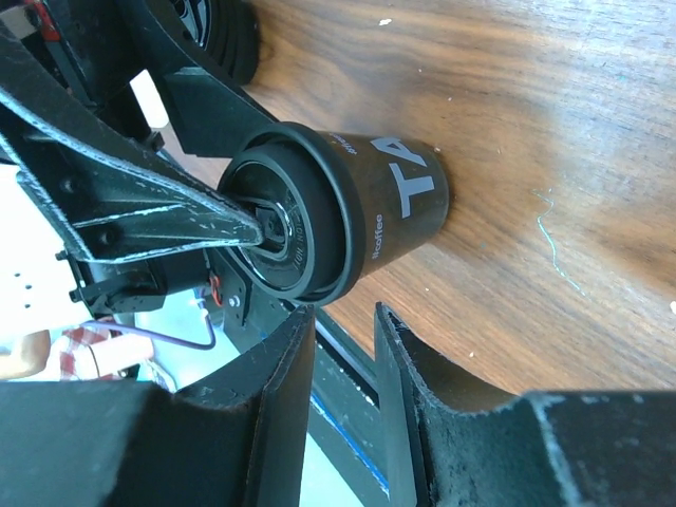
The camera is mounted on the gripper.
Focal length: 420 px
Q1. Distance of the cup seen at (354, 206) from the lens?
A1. The camera is separated from the cup seen at (354, 206) by 17.2 cm.

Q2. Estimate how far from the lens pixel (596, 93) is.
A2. The distance from the camera to pixel (596, 93) is 17.7 cm.

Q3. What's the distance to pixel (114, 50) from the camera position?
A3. Measured from the camera, pixel (114, 50) is 19.6 cm away.

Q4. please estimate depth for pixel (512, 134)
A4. Relative to the camera, pixel (512, 134) sits at a depth of 20.8 cm.

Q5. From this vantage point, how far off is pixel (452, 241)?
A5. Measured from the camera, pixel (452, 241) is 25.1 cm away.

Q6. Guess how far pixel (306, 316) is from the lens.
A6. Pixel (306, 316) has a depth from the camera of 13.1 cm.

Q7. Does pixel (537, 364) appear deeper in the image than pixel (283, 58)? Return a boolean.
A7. false

